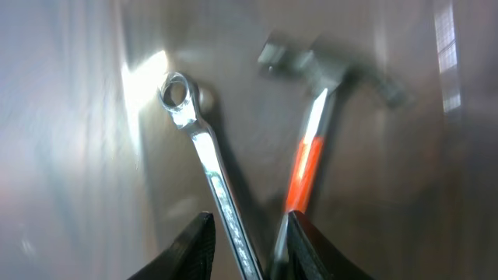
### Suppose a light puff of air blows the orange label at x=308, y=148 slightly toward the camera's right. Do the orange label at x=308, y=148 and the wrench at x=189, y=121 end up closer together or further apart?
further apart

### Sweeping across the image from its right edge, which of the wrench at x=189, y=121 or the orange label at x=308, y=148 would the gripper draw level with first?
the orange label

